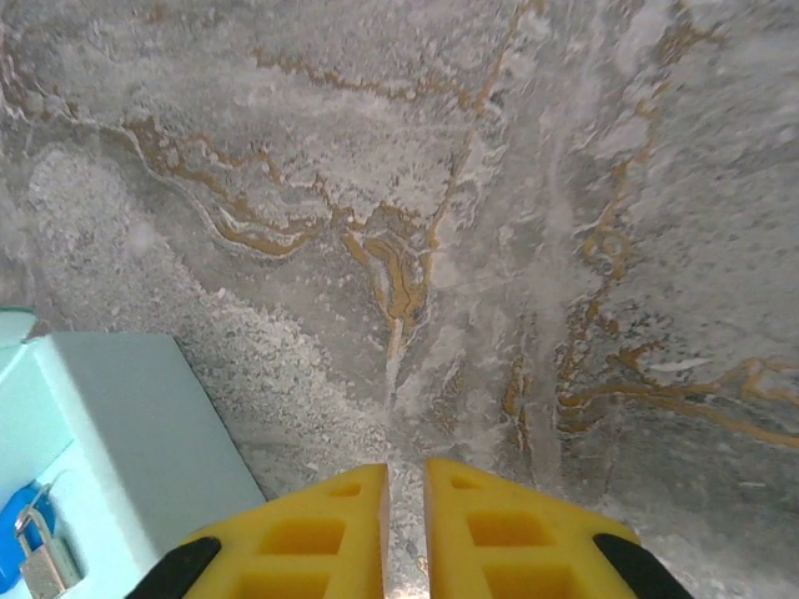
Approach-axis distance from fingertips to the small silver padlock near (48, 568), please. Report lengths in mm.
42 millimeters
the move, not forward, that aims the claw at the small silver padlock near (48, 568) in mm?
left: 122 millimeters; down: 82 millimeters
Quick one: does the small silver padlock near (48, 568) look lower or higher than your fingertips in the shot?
lower
